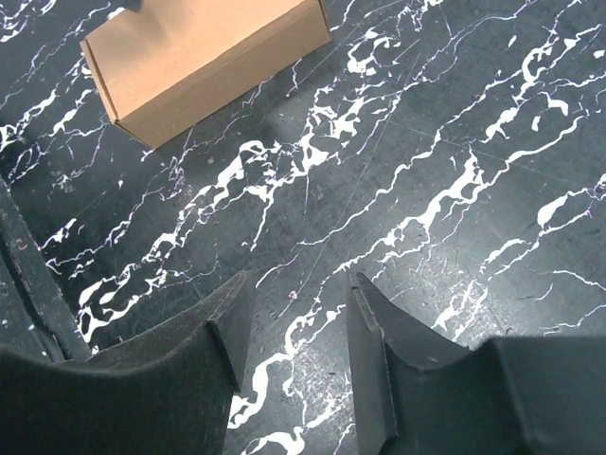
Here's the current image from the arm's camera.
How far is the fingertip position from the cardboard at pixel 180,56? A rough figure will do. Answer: 24 centimetres.
